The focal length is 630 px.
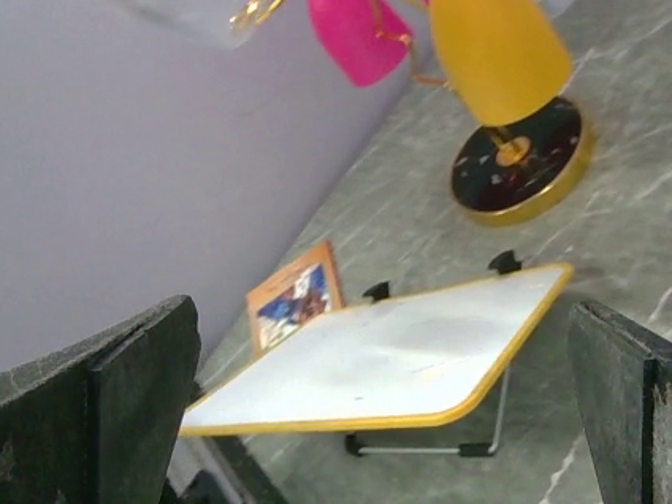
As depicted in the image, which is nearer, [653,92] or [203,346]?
[653,92]

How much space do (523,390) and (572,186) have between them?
0.648ft

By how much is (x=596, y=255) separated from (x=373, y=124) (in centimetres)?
47.7

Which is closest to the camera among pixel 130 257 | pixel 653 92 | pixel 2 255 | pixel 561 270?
pixel 561 270

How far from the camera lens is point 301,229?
34.78 inches

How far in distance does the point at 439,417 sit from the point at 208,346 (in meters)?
0.57

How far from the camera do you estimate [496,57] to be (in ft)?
1.31

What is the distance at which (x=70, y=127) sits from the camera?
719 mm

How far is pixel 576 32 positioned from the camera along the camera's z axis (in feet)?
2.22

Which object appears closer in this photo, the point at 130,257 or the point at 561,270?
the point at 561,270

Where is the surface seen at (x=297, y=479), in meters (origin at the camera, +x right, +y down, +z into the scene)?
(-0.035, 0.210, 0.589)

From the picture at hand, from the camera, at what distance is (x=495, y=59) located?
1.314 feet

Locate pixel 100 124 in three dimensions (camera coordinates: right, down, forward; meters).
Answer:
(-0.264, -0.145, 0.731)

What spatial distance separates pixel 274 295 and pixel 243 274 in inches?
3.58

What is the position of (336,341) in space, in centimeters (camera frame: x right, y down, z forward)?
(0.2, 7.8, 54.9)

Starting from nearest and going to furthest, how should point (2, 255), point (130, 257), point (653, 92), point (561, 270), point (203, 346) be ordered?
1. point (561, 270)
2. point (653, 92)
3. point (2, 255)
4. point (130, 257)
5. point (203, 346)

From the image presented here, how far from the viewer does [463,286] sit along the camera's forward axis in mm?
530

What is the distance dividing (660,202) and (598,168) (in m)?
0.08

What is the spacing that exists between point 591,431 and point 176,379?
0.290ft

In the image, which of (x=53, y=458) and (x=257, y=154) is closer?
(x=53, y=458)

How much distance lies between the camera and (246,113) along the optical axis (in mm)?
807

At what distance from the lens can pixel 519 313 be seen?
0.42 m

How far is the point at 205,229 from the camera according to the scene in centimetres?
81.8
